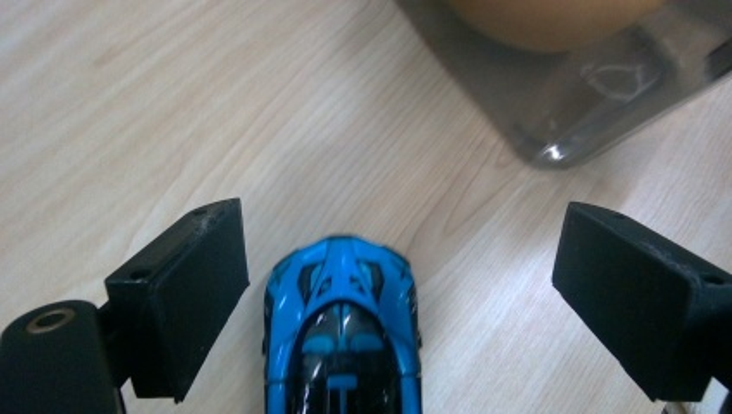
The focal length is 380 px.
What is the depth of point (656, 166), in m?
0.208
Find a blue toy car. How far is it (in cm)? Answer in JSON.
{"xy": [342, 344], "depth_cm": 15.2}
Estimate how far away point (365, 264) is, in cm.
16.9
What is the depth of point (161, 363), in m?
0.066
